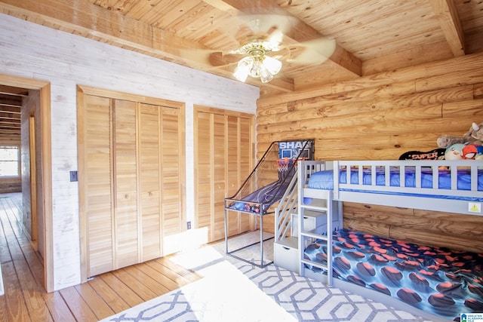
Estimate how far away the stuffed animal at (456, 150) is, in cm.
213.3
